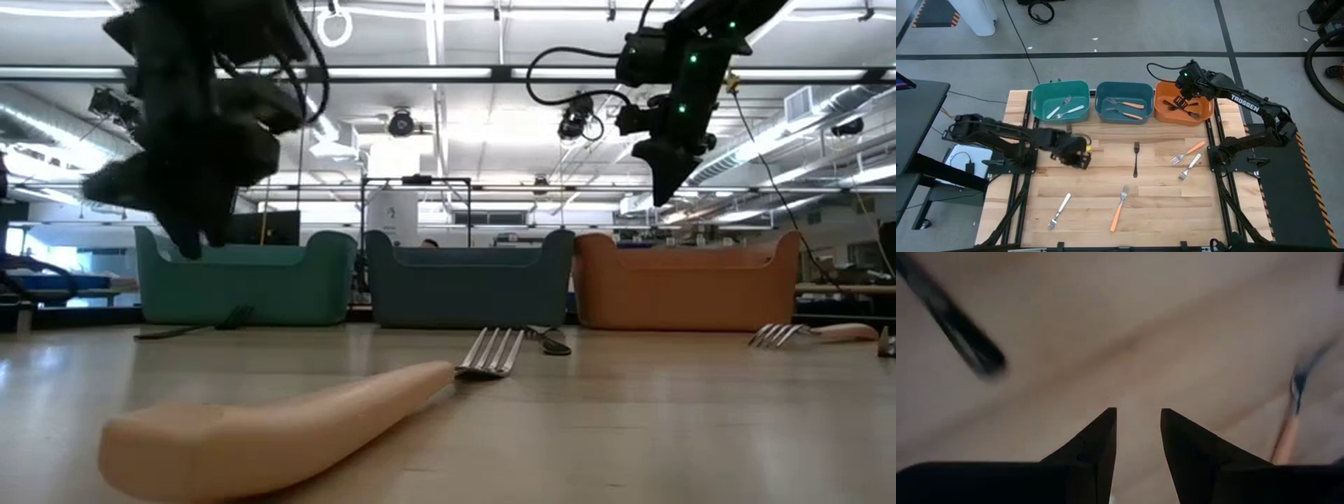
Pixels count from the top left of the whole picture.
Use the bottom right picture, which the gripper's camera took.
left/right + up/down from the gripper axis to the black fork seen at column 956, row 322
A rough figure will do. -> 102 millimeters to the left, then 43 millimeters up
How far must the end effector move forward until its tips are level with the black fork seen at column 956, row 322? A rough figure will do. -> ~32 millimeters
